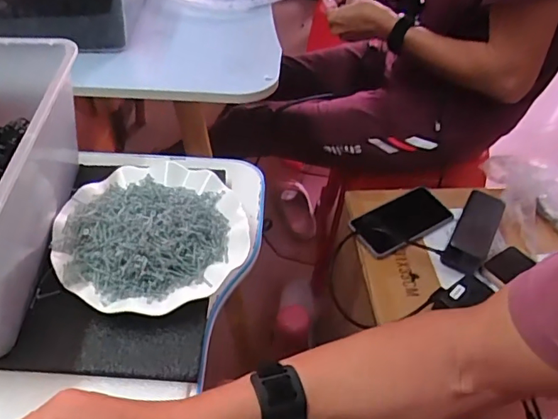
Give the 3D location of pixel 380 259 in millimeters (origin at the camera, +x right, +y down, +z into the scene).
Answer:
(151, 74, 759)

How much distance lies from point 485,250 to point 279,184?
76.9cm

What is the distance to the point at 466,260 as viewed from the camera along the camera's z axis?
74.8 centimetres

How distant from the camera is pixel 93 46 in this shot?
695mm

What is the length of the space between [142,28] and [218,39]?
0.368 ft

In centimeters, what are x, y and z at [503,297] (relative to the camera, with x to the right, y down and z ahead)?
(17.3, 6.8, 40.0)

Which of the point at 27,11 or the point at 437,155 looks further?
the point at 437,155

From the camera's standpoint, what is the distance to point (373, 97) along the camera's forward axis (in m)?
0.919

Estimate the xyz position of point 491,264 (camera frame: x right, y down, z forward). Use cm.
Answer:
(32.0, 8.3, 78.0)

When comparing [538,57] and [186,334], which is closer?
[186,334]

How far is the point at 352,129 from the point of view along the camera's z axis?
0.901m

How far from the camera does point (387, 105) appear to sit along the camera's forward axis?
2.955ft

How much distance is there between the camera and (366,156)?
92.5cm

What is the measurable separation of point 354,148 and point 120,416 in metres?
0.676

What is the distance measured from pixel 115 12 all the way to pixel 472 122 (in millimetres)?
576

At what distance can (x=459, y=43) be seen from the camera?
0.742 meters

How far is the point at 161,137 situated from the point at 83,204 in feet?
2.861

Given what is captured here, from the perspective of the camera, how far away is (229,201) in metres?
0.518

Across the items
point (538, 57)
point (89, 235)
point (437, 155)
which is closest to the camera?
point (89, 235)

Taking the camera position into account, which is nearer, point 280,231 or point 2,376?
point 2,376

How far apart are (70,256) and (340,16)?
0.589 metres

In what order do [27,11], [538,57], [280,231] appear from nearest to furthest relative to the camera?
[27,11], [538,57], [280,231]

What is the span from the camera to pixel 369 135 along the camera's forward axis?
0.886 m
